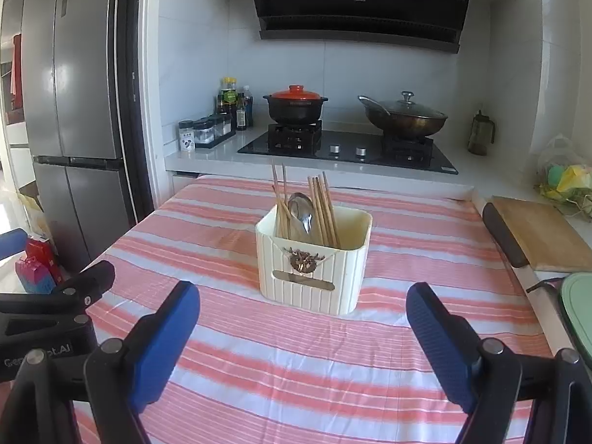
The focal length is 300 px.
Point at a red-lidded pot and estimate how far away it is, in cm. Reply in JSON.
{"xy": [294, 105], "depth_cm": 106.0}
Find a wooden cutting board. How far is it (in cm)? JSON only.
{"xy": [551, 246], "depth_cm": 45.5}
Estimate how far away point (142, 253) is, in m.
0.555
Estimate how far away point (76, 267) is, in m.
1.359
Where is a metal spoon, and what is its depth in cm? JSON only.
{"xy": [300, 204], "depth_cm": 52.2}
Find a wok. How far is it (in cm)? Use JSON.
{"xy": [405, 118], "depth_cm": 94.0}
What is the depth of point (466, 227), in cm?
68.4
